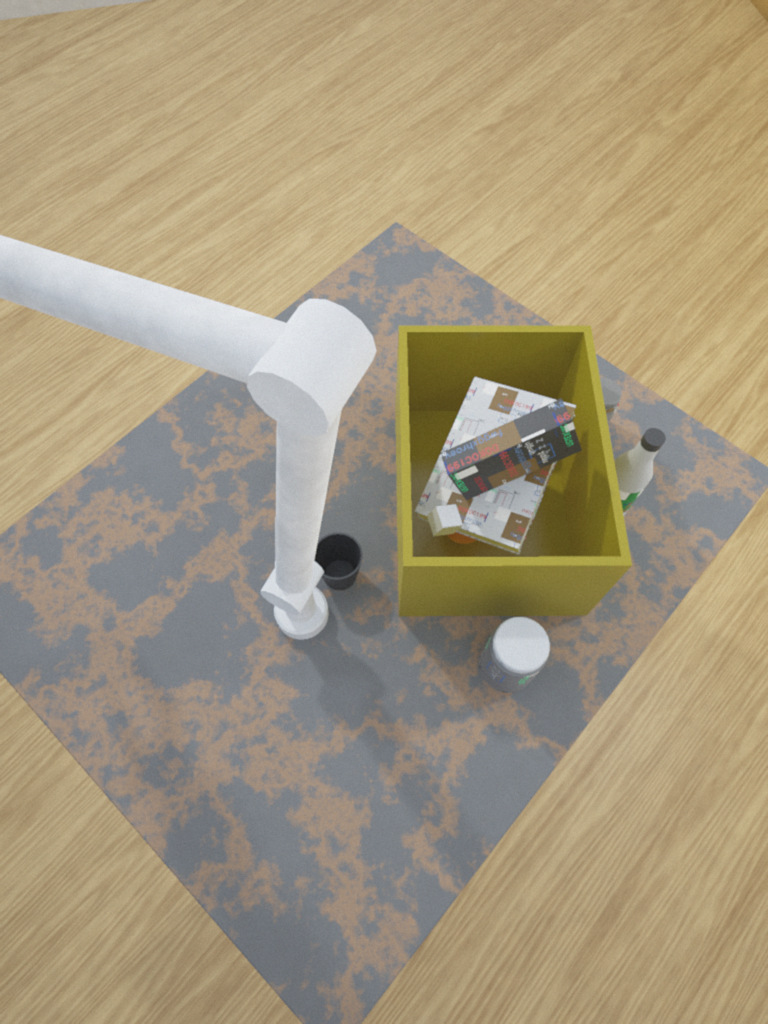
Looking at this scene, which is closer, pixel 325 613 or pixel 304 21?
pixel 325 613

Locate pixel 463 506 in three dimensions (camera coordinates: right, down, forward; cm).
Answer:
(11.7, -0.8, 103.0)

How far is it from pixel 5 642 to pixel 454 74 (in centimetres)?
316.3

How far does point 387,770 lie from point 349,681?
14.0 cm

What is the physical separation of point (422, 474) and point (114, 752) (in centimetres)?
65.2

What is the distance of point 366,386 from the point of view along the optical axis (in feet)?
4.272

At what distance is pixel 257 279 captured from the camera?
2.632 metres

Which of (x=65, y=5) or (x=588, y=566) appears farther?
(x=65, y=5)

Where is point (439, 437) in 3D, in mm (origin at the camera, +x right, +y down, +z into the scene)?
(99, -134, 1252)

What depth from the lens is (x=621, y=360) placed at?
2.483 metres

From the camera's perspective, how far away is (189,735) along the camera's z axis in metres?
1.029

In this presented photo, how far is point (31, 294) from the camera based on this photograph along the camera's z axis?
0.535m

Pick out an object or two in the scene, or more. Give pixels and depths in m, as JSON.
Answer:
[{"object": "block", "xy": [444, 520], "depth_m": 0.985}, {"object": "box", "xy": [512, 450], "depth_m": 0.938}]

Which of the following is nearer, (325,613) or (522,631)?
(522,631)

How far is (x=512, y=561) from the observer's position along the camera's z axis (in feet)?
3.005

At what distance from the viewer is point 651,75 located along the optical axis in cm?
318.5

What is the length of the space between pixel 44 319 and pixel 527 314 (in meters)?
1.936

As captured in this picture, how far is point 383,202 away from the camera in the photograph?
2.816m
